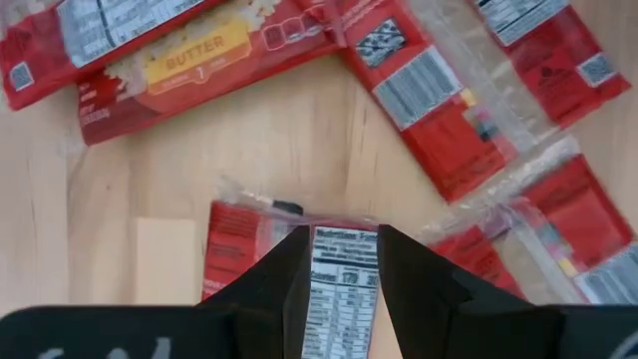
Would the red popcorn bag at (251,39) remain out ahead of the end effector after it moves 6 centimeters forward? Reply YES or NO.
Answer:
YES
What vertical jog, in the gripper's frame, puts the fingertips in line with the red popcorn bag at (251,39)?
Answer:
Move the gripper 6.6 centimeters up.
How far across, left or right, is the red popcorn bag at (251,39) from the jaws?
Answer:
Looks like 4.4 centimeters to the left.
